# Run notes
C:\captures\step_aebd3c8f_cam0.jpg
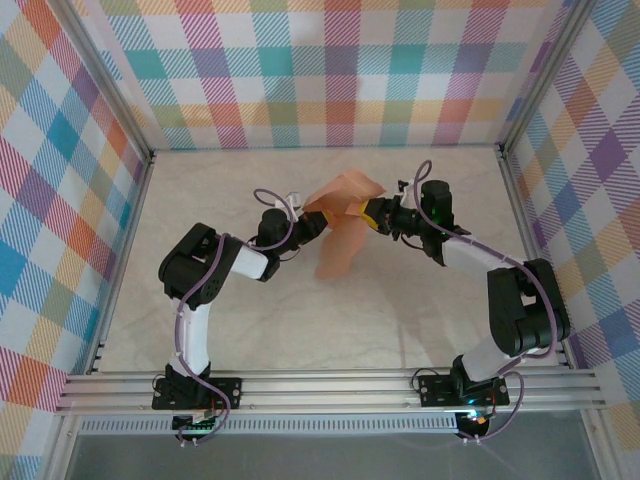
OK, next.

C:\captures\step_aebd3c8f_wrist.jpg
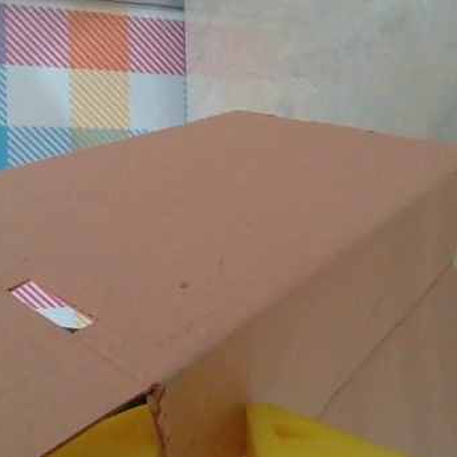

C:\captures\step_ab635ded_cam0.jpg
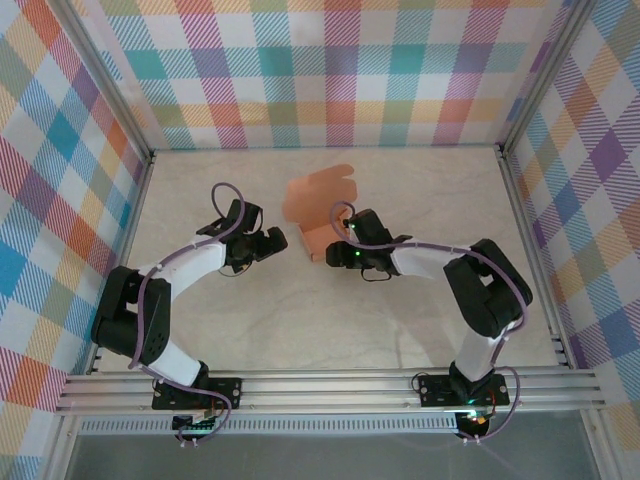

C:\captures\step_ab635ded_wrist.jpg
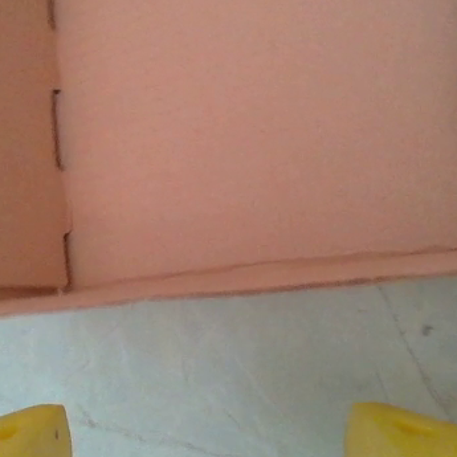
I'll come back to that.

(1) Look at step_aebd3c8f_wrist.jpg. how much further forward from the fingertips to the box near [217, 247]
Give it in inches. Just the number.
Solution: 1
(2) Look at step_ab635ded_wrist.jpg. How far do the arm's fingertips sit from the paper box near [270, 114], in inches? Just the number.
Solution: 3
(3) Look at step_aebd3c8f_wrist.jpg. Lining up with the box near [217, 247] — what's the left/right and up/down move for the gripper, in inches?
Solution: right by 0; up by 1
